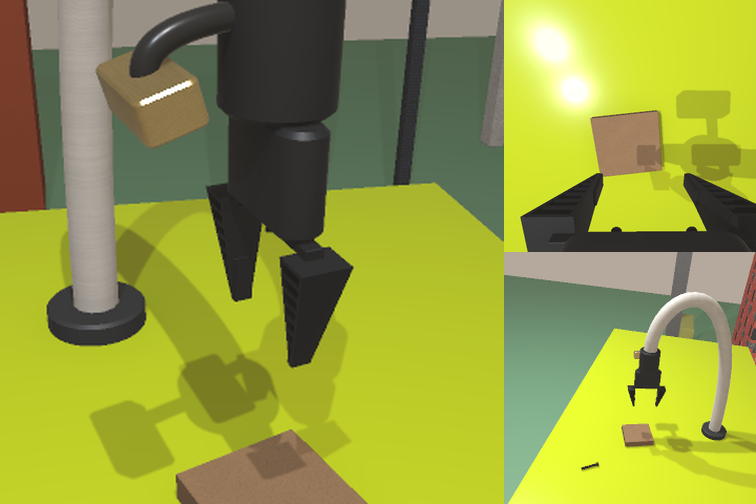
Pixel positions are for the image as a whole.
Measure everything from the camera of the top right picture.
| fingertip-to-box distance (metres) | 0.118 |
